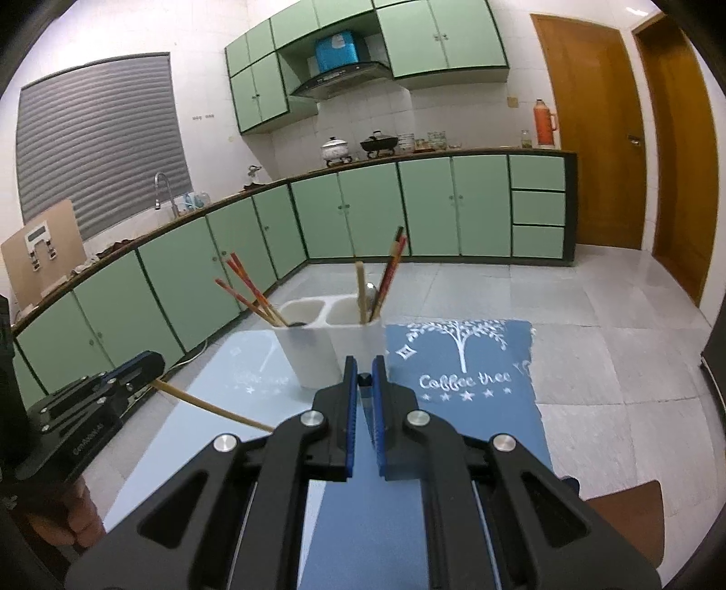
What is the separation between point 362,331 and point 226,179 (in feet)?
7.903

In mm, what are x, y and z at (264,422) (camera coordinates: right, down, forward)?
(-146, 183, 359)

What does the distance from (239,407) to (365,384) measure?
35.8 centimetres

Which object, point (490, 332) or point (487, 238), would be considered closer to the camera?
point (490, 332)

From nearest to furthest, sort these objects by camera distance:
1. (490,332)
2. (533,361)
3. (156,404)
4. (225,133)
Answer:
(490,332) < (533,361) < (156,404) < (225,133)

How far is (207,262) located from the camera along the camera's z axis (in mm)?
1474

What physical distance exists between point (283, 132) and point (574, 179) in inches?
102.67

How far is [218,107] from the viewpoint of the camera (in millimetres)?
1846

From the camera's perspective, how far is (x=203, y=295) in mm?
1469

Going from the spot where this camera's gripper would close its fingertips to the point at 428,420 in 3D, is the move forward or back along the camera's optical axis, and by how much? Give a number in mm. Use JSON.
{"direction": "back", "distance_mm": 55}

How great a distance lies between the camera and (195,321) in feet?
4.707

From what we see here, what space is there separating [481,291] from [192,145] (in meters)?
2.434

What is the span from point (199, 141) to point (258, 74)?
795 millimetres

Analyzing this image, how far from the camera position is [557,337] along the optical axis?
103.9 cm

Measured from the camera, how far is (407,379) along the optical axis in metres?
0.391

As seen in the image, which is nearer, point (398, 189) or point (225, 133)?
point (398, 189)

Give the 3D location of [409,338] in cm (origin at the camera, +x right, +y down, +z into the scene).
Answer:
(7.6, 7.1, 47.3)

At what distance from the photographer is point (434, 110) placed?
1.816 meters

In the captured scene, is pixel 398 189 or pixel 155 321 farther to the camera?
pixel 398 189

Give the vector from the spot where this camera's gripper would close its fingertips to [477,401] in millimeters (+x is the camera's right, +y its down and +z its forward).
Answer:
(147, 102, 198)

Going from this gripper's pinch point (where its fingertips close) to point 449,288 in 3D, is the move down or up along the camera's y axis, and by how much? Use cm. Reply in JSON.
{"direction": "up", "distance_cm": 8.7}

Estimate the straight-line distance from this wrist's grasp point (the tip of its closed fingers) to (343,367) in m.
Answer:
0.254

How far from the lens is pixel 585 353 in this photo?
90.4 centimetres

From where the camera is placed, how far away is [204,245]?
1447 millimetres

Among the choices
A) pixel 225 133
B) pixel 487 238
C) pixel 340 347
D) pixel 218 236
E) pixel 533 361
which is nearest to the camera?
pixel 340 347

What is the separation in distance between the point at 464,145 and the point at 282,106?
1528mm

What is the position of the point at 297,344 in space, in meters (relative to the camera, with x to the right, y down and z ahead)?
(-0.089, 0.063, 0.358)
